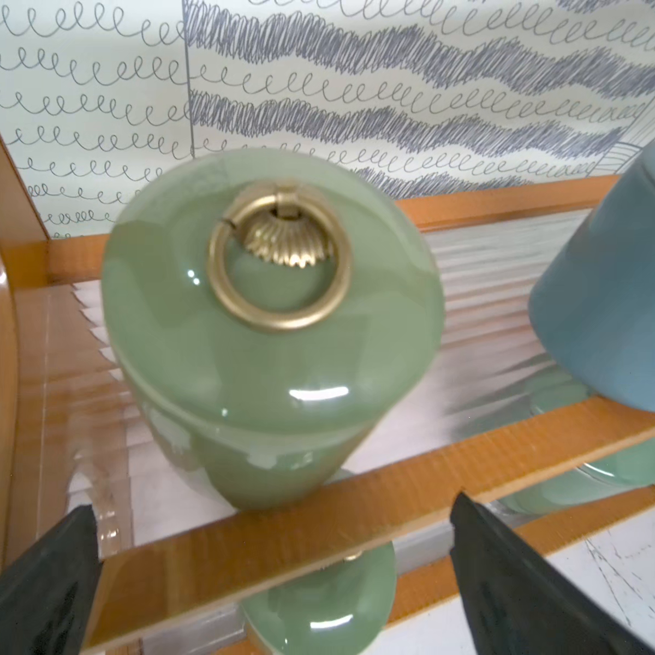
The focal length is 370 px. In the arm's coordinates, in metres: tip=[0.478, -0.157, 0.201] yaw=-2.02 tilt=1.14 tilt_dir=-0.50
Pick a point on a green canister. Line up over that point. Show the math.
Green canister: pixel (275, 298)
Where the gripper would land: (270, 542)
Offset right in the picture: about -0.007 m
Offset up in the picture: about 0.020 m
Picture right, in the arm's axes = (cos(yaw), sin(yaw)) = (cos(-2.02), sin(-2.02)) = (-0.434, -0.901)
Picture up, in the arm's axes = (-sin(yaw), cos(yaw)) = (0.901, -0.434)
Move = offset right * picture right + offset up * picture up = -0.007 * (-0.434, -0.901) + 0.020 * (0.901, -0.434) = (0.021, -0.002) m
New position = tip + move = (0.478, -0.157) + (0.021, -0.002) = (0.499, -0.159) m
Distance to move = sqrt(0.021^2 + (-0.002)^2) = 0.021 m
Lined up to begin with (within 0.02 m)? 0.021 >= 0.02, so no
